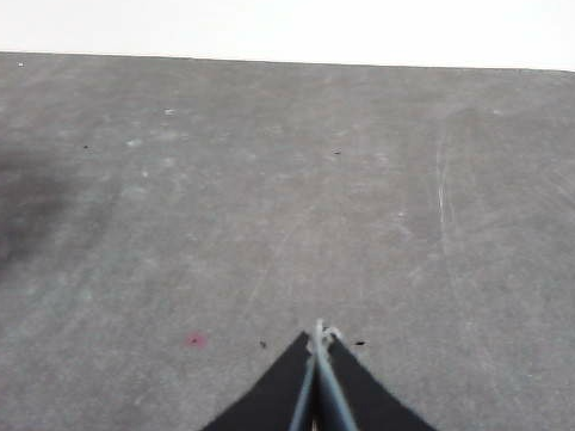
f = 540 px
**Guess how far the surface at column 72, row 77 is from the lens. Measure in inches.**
26.1 inches

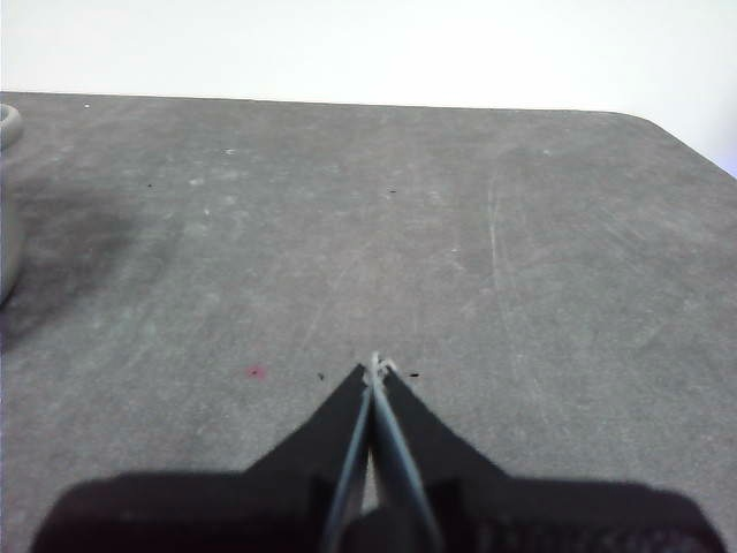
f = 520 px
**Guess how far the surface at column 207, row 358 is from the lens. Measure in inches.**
11.8 inches

